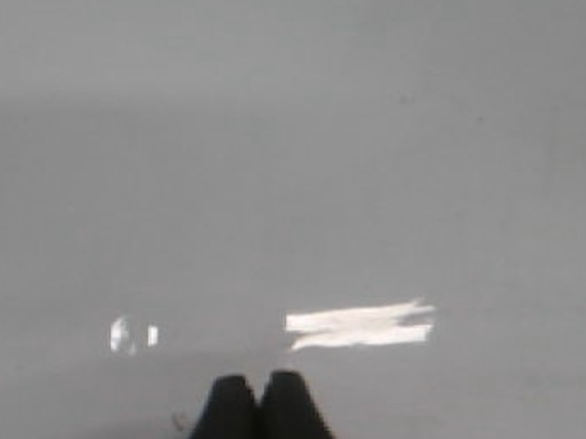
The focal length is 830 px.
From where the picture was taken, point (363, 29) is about 5.9 inches away.
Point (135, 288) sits 5.8 inches from the camera.
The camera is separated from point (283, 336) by 5.8 inches.
